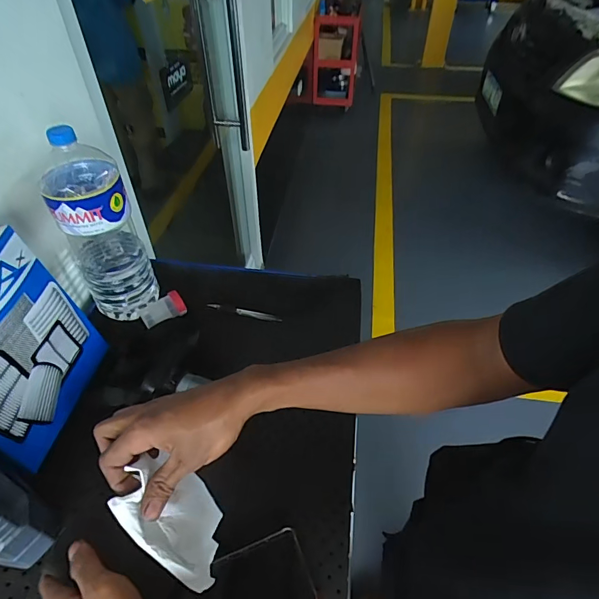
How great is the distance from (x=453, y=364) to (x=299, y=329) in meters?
0.361

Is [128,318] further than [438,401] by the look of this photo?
Yes

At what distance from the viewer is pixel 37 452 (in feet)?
1.675

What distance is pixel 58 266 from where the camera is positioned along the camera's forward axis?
25.30 inches

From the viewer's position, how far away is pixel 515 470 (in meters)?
0.440

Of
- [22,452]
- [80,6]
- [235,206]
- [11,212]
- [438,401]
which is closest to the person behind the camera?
[438,401]

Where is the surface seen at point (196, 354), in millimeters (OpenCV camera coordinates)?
(-151, 81, 597)

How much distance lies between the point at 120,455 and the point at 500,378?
366mm

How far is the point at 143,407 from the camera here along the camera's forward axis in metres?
0.387

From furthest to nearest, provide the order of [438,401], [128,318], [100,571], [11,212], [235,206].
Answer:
[235,206] > [128,318] > [11,212] > [438,401] > [100,571]

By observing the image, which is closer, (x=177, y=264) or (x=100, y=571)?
(x=100, y=571)

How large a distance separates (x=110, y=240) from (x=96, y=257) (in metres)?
0.035

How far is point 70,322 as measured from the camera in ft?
1.868

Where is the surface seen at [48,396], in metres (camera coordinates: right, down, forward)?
(-0.328, 0.127, 0.533)

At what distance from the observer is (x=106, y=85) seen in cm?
224.9

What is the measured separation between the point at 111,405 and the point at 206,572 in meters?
0.260

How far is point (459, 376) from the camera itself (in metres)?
0.405

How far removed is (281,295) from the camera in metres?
0.731

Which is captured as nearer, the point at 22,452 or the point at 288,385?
the point at 288,385

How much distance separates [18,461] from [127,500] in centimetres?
21.9

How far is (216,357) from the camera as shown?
611mm

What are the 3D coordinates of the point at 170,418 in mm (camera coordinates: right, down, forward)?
(-116, 107, 366)

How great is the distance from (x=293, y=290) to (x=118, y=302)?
29.1cm
